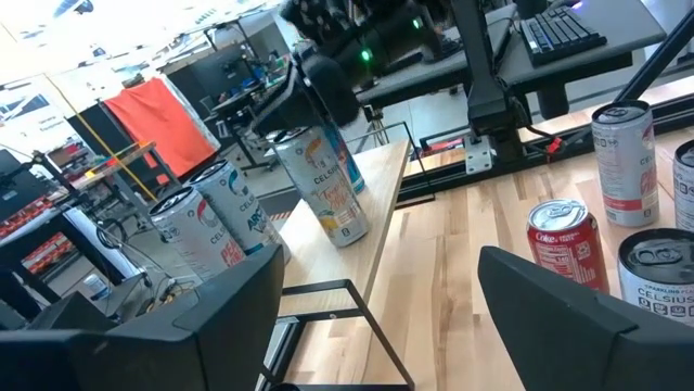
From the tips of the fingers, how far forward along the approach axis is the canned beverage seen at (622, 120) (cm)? It's 30.5 cm.
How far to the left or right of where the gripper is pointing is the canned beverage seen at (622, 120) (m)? From here, 0.298 m right.
